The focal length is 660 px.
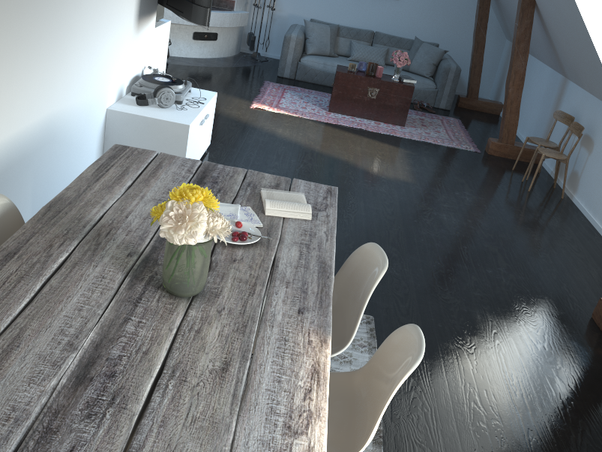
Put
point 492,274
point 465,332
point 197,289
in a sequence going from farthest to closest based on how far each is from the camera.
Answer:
point 492,274 → point 465,332 → point 197,289

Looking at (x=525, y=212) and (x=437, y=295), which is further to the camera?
(x=525, y=212)

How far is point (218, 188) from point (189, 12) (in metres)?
2.53

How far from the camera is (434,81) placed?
364 inches

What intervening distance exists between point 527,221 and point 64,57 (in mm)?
3913

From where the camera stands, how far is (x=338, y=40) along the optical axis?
9387 millimetres

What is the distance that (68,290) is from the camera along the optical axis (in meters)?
2.03

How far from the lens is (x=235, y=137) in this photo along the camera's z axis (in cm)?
627

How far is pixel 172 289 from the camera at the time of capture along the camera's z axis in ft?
6.84

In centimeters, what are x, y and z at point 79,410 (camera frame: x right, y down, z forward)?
(-53, 44, 159)

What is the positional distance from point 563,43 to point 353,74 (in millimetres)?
2255

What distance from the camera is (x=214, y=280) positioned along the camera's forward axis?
2.26 m

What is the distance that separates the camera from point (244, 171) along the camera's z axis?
10.7 feet

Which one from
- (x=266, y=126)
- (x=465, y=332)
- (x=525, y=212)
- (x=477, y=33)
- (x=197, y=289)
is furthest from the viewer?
(x=477, y=33)

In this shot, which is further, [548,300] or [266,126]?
[266,126]

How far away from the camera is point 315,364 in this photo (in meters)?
1.94

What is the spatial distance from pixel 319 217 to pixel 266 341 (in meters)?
1.02

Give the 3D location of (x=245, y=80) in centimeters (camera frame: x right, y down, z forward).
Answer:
(-71, -187, 849)

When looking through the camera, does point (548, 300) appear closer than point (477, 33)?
Yes

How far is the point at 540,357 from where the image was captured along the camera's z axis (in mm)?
3731

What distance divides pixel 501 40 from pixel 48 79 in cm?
795

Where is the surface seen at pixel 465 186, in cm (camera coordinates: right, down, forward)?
(153, -37, 621)

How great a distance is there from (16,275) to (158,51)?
4.19 m
